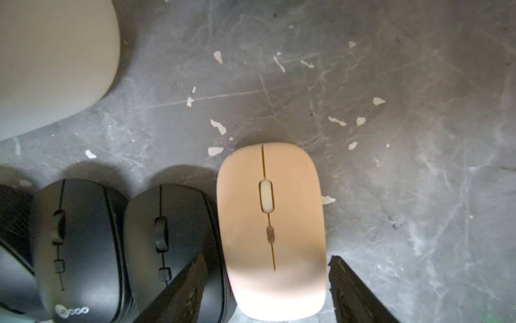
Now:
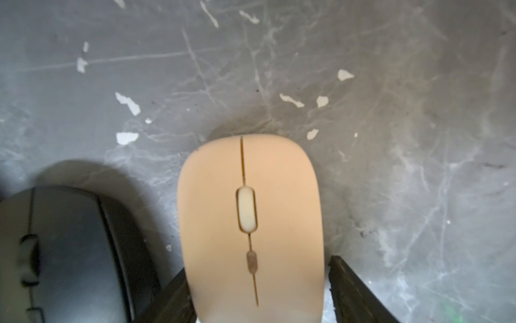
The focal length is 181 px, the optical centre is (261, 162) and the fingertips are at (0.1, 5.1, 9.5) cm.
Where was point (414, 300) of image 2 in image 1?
[443, 287]
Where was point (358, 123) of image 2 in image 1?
[389, 137]
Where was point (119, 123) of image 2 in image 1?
[211, 140]
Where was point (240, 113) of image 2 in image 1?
[298, 131]
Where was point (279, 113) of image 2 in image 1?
[327, 130]
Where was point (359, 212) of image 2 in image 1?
[391, 207]
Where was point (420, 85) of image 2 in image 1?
[439, 106]
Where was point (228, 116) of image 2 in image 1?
[288, 134]
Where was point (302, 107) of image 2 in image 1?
[345, 126]
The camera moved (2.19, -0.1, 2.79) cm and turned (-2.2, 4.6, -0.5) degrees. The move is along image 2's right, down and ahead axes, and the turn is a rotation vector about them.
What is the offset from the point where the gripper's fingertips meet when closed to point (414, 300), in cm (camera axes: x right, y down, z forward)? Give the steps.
Match in image 1: (443, 287)
Lens distortion: small
Corrected for the turn = (443, 287) rotated by (2.2, -4.6, 0.5) degrees = (411, 270)
Disparity in y = 270 − 300 = -30 px
Pixels from centre = 270 − 162 = 108 px
Depth = (focal length × move down − pixels from centre × move ahead) ÷ disparity = (181 × (-0.1) − 108 × 2.79) ÷ (-30) = (-18.1 − 301.32) ÷ (-30) = -319.42 ÷ (-30) = 10.6 cm
Right of the camera ≈ 9.0 cm
Down from the camera ≈ 7.6 cm
Offset = (right, down, depth) − fingertips = (9.0, 7.6, 10.6) − (0.1, 5.1, 9.5) = (8.9, 2.5, 1.1) cm
Would closing now pinch that exact spot? no
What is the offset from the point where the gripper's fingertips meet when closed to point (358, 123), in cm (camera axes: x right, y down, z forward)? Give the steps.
Match in image 1: (389, 137)
Lens distortion: small
Corrected for the turn = (389, 137) rotated by (2.2, -4.6, 0.5) degrees = (369, 132)
Disparity in x = 369 − 358 = 11 px
Pixels from centre = 369 − 261 = 108 px
Depth = (focal length × move right − pixels from centre × move ahead) ÷ disparity = (181 × 2.19 − 108 × 2.79) ÷ 11 = (396.39 − 301.32) ÷ 11 = 95.07 ÷ 11 = 8.6 cm
Right of the camera ≈ 4.6 cm
Down from the camera ≈ -1.7 cm
Offset = (right, down, depth) − fingertips = (4.6, -1.7, 8.6) − (0.1, 5.1, 9.5) = (4.5, -6.8, -0.9) cm
Would closing now pinch that exact spot? no
